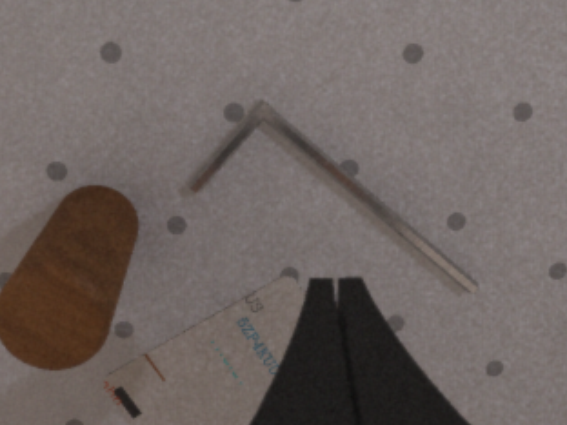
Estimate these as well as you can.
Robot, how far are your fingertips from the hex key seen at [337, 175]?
42 mm
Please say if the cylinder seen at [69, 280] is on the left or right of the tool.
left
